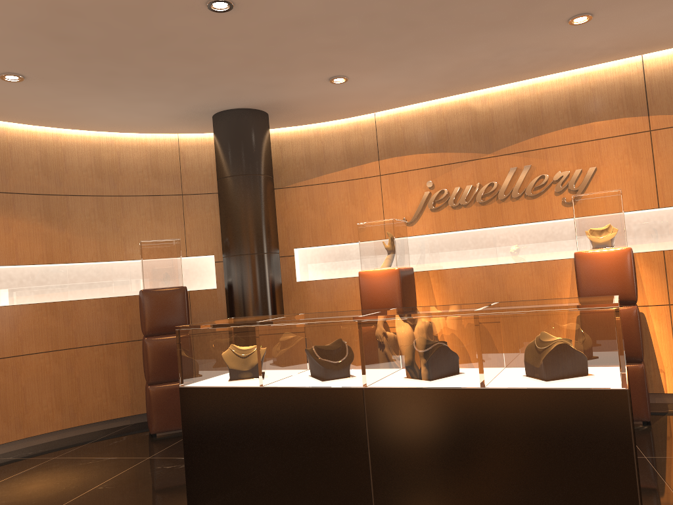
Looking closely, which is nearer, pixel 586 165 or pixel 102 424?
pixel 586 165

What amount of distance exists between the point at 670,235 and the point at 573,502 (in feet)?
12.4

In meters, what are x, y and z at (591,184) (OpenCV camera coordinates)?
(2.53, -0.68, 5.80)

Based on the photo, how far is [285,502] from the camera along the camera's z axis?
3.27 meters

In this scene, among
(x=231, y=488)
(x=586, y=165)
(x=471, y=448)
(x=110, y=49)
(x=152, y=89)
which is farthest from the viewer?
(x=586, y=165)

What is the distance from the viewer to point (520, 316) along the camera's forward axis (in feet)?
8.95

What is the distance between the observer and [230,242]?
6.11 metres

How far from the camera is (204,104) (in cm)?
592

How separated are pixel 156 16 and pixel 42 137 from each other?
303cm

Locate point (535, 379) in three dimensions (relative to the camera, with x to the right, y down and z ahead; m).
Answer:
(0.92, 0.59, 2.70)

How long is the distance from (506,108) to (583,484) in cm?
444

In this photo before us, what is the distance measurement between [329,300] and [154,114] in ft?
9.35

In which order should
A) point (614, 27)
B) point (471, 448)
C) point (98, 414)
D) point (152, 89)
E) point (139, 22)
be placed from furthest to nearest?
point (98, 414) → point (152, 89) → point (614, 27) → point (139, 22) → point (471, 448)

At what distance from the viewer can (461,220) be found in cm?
637

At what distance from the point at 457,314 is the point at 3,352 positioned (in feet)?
16.2

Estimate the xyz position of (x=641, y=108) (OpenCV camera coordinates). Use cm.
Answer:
(293, -138, 561)

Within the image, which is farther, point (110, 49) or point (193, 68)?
point (193, 68)

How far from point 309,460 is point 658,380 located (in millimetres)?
3962

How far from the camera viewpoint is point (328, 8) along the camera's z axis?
4050 millimetres

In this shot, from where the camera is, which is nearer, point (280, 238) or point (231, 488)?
point (231, 488)

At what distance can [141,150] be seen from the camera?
6.84m

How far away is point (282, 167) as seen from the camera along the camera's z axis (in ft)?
23.3

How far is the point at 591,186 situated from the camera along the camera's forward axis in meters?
5.80
